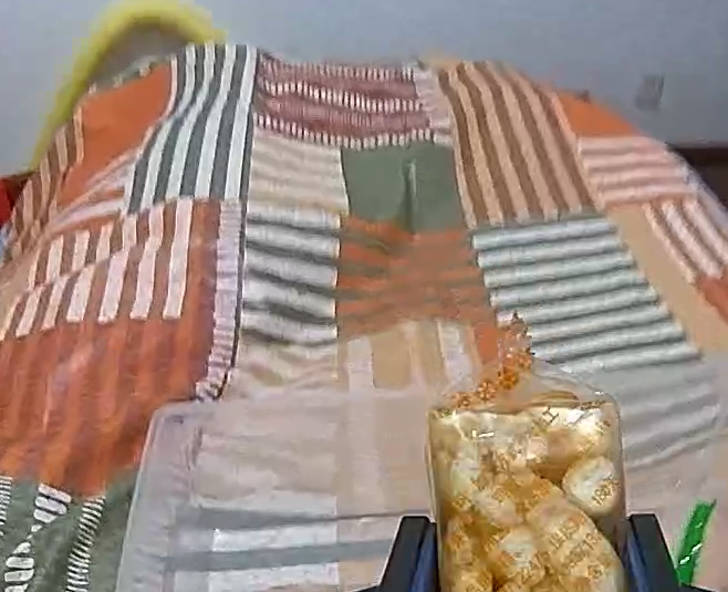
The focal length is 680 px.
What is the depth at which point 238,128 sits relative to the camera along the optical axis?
22.62 inches

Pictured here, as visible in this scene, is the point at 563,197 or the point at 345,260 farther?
the point at 563,197

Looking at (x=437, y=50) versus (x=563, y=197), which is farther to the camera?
(x=437, y=50)

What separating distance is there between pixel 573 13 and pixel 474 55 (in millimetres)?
273

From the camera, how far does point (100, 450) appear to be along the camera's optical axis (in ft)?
1.073

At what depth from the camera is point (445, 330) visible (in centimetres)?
47.8

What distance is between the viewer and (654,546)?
94mm

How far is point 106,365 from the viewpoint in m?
0.417

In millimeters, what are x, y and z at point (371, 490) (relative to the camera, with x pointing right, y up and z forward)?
(2, -94, 323)

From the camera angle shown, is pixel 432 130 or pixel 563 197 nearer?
pixel 563 197

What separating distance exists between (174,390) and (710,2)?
175.7 centimetres

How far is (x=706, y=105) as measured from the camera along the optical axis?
1.767 metres

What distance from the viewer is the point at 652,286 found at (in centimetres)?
48.6

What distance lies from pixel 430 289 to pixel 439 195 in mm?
117

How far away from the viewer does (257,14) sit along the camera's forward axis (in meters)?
1.374

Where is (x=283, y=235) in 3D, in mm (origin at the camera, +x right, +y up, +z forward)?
(-61, 46, 512)

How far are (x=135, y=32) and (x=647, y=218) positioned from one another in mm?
1177

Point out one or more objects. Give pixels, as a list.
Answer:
- clear plastic bin (166, 521)
